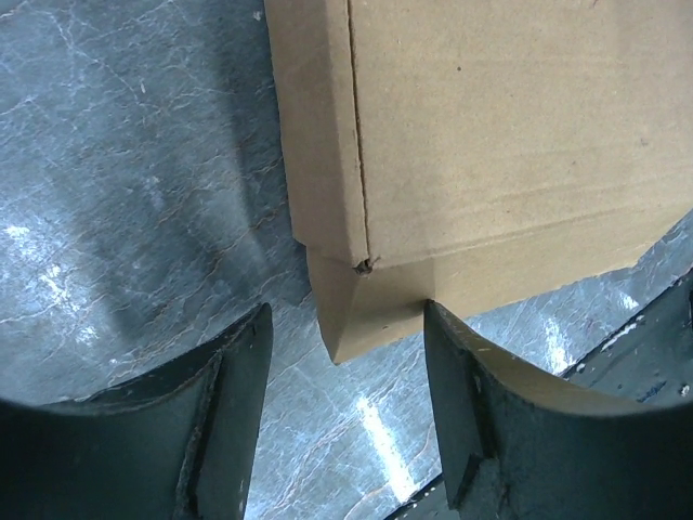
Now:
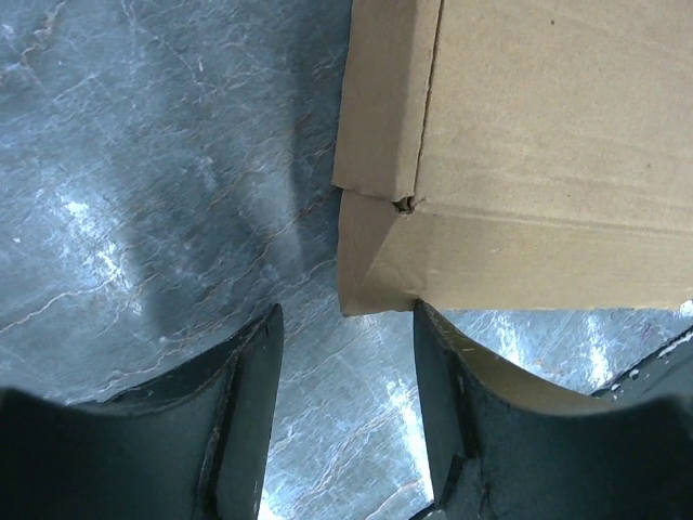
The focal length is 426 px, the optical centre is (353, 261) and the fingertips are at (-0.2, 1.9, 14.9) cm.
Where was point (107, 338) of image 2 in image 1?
[53, 363]
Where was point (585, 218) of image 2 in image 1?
[527, 226]
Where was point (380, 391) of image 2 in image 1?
[339, 400]
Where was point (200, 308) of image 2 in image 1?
[152, 327]
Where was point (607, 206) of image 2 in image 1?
[545, 209]
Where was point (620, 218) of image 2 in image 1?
[559, 215]
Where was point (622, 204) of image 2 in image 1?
[557, 203]
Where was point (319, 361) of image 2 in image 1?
[276, 373]
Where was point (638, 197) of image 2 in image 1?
[570, 193]
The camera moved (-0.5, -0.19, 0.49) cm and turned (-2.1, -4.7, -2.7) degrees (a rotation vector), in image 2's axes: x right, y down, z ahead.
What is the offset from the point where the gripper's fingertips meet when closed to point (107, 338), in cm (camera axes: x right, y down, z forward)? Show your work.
Same point in image 1: (53, 363)
Lens distortion: small
With the camera's turn undone = (53, 363) rotated by (2.1, 4.7, 2.7) degrees = (101, 329)
Parallax in y = 329 - 338 = -9 px, too small to triangulate
Depth by eye ≈ 13.4 cm
Right of the camera = (x - centre x) * depth / focal length = (107 - 353) * 13.4 / 426 = -7.7 cm
Down from the camera = (y - centre y) * depth / focal length = (338 - 261) * 13.4 / 426 = 2.4 cm
Offset = (right, down, depth) - fingertips = (-7.7, 2.4, 13.4) - (-0.2, 1.9, 14.9) = (-7.5, 0.5, -1.5) cm
If I closed now, would that point be between the fingertips? no
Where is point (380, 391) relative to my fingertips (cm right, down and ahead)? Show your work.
Same point in image 1: (339, 400)
Lens distortion: small
With the camera's turn undone = (339, 400) rotated by (2.1, 4.7, 2.7) degrees = (368, 383)
Parallax in x = 368 - 380 = -12 px
Pixels from centre = 368 - 353 = 15 px
Depth = (focal length * move right - pixels from centre * move ahead) / parallax = (426 * (-0.5) - 15 * 0.49) / (-12) = (-213 - 7.35) / (-12) = -220.35 / (-12) = 18.4 cm
Right of the camera = (x - centre x) * depth / focal length = (380 - 353) * 18.4 / 426 = 1.2 cm
Down from the camera = (y - centre y) * depth / focal length = (391 - 261) * 18.4 / 426 = 5.6 cm
Offset = (right, down, depth) - fingertips = (1.2, 5.6, 18.4) - (-0.2, 1.9, 14.9) = (1.4, 3.7, 3.5) cm
If I closed now, would that point be between the fingertips? no
